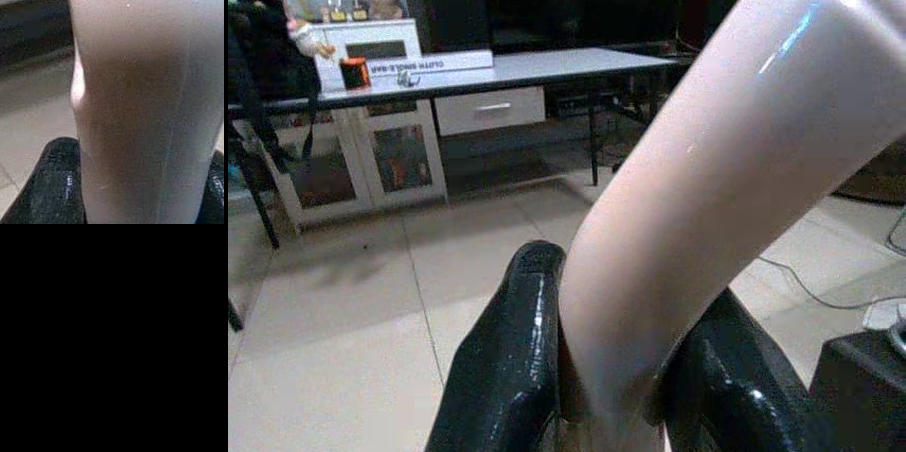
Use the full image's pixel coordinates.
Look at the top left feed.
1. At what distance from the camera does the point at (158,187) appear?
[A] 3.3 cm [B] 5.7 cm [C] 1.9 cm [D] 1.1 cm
B
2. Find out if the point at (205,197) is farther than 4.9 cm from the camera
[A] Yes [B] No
A
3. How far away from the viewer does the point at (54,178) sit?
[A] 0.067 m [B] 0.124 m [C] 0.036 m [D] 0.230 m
A
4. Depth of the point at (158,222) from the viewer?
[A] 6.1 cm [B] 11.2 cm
A
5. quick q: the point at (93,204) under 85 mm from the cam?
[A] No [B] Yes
B
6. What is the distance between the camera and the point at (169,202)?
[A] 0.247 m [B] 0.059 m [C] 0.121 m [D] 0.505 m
B
